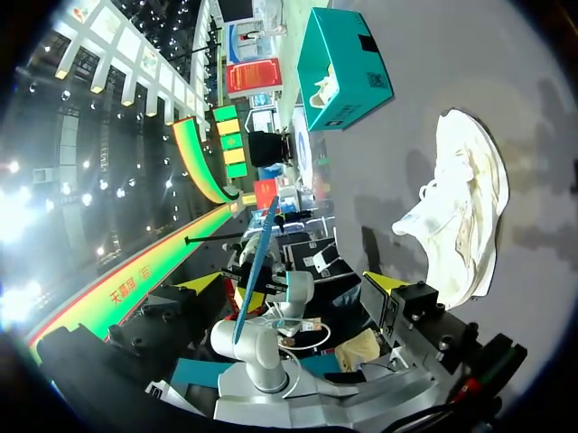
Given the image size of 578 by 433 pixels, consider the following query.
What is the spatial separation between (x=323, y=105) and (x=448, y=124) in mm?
477

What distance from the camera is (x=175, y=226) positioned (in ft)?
20.944

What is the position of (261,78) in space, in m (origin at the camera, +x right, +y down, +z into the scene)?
(-1.264, -5.176, 6.342)

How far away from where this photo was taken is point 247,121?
731.8cm

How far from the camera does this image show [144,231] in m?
4.739

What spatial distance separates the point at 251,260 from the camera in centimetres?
39.1

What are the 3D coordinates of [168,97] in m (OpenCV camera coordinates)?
(-4.791, -4.214, 5.319)

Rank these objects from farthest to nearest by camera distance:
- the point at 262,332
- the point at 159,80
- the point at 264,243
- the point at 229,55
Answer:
the point at 229,55, the point at 159,80, the point at 262,332, the point at 264,243

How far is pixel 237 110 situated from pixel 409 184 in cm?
850.4

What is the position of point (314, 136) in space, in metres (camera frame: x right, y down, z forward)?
(0.474, -1.548, 3.990)

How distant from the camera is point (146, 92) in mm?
4273

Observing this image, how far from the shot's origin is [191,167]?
7038 millimetres

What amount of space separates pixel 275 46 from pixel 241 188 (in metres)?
6.179

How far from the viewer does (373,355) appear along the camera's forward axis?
4.693 ft

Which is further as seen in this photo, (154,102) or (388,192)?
(154,102)

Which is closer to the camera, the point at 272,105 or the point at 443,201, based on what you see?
the point at 443,201

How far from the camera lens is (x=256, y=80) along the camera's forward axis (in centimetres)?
638.5

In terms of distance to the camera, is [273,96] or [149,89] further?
[273,96]

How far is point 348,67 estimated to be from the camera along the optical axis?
0.320m

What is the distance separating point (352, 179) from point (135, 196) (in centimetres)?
629.2

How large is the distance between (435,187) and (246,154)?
26.491 ft

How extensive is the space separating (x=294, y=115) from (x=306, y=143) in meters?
1.307

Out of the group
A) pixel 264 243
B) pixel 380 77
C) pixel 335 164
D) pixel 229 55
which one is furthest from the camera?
pixel 229 55
